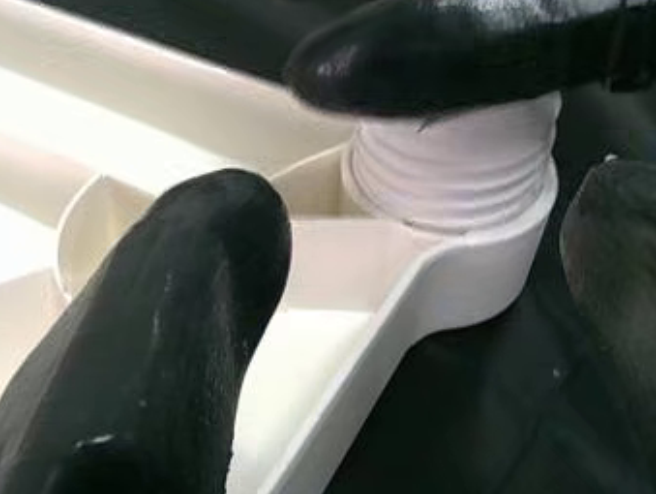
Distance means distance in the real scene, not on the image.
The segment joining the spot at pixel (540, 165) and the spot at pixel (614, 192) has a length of 3.9in.
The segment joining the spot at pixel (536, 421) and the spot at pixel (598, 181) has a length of 4.8in.
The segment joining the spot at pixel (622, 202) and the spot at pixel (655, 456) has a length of 1.1in.
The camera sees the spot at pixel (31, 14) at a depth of 9.6in.
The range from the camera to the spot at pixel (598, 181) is 3.8in.
